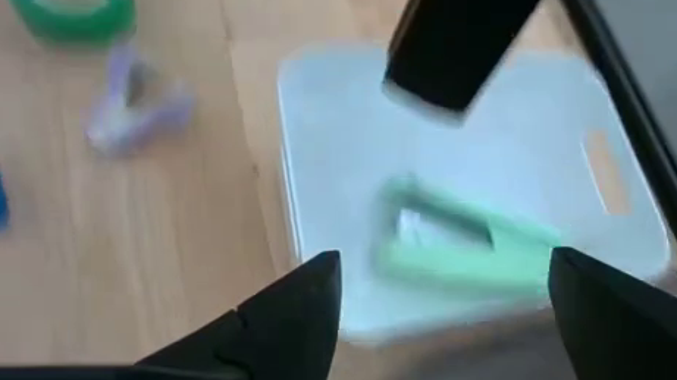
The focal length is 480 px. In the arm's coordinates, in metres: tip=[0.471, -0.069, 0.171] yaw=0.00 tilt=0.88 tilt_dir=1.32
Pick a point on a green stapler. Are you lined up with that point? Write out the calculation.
Green stapler: at (463, 250)
Where the gripper would land if lowered vertically: (325, 360)
Offset right in the picture ≈ 0.066 m
Offset up in the picture ≈ 0.057 m
Picture right, in the arm's axes = (cos(yaw), sin(yaw)) = (cos(0.00), sin(0.00)) = (1.000, 0.000)
Picture up, in the arm's axes = (-sin(yaw), cos(yaw)) = (0.000, 1.000)
Move = offset right * picture right + offset up * picture up = 0.066 * (1.000, 0.000) + 0.057 * (0.000, 1.000) = (0.066, 0.057) m
Goal = tip + move = (0.471, -0.069) + (0.066, 0.057) = (0.537, -0.012) m
Length of the move = sqrt(0.066^2 + 0.057^2) = 0.087 m
Lined up (within 0.02 m)? 0.087 >= 0.02, so no
